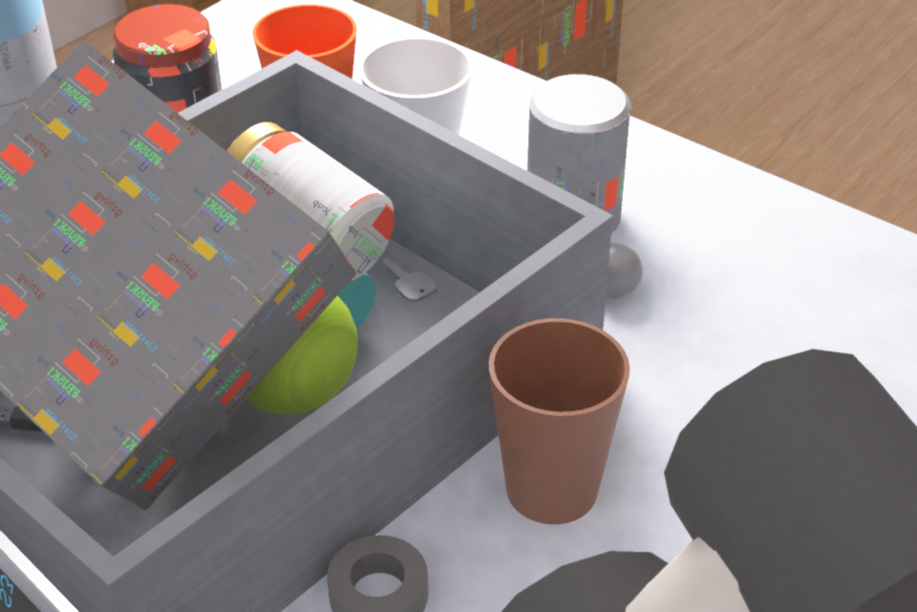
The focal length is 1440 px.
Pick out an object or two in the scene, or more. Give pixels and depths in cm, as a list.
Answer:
- can [581, 139]: 102.3 cm
- cup [553, 442]: 82.4 cm

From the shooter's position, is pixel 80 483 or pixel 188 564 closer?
pixel 188 564

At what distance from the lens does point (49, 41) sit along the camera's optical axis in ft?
3.497

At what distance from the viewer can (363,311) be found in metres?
0.997

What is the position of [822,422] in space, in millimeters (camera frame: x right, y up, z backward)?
(127, -40, -501)

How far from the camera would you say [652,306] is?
1.039 meters

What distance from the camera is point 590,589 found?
1.807ft

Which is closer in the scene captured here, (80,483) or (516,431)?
(516,431)

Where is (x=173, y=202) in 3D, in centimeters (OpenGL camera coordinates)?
(-16.0, 5.8, -80.8)

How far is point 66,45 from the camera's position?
3.044 meters

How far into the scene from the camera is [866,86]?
2.913 meters

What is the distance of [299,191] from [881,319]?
1.397 feet

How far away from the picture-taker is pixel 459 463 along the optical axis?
0.921 meters

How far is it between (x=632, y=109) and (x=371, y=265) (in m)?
1.965

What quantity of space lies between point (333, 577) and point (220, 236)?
208 mm

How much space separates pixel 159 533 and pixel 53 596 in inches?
4.61

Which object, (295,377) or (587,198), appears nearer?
(295,377)

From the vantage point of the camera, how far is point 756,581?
0.493 metres
